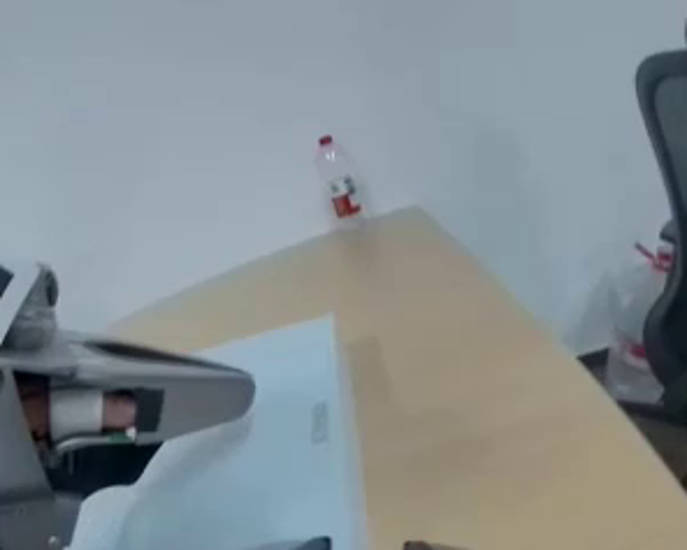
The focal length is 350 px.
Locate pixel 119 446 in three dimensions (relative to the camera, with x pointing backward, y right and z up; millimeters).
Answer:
(-164, -129, -89)

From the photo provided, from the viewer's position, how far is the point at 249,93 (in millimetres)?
854

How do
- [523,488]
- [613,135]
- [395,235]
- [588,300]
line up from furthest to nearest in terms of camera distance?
[588,300] → [613,135] → [395,235] → [523,488]

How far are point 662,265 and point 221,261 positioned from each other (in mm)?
1291

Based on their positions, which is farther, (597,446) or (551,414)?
(551,414)

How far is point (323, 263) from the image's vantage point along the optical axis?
743 millimetres

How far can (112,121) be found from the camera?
854 mm

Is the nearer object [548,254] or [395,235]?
[395,235]

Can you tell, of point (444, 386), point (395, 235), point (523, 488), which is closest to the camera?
point (523, 488)

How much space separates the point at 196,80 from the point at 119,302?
682mm

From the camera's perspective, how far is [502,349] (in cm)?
31.2

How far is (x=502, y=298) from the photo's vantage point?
39.7 centimetres

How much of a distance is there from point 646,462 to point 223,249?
1.003 metres

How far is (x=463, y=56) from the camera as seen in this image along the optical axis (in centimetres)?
82.8

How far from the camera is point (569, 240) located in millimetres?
981

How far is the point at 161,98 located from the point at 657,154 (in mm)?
1074

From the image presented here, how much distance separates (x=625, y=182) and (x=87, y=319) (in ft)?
5.797

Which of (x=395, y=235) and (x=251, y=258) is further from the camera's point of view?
(x=251, y=258)

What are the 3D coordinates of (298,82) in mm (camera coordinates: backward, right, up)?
(-849, -112, 473)

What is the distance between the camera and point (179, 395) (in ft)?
0.496

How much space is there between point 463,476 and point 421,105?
2.894 ft

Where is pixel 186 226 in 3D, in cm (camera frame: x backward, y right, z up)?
(-96.0, -43.1, 14.6)

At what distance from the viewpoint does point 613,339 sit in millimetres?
1043
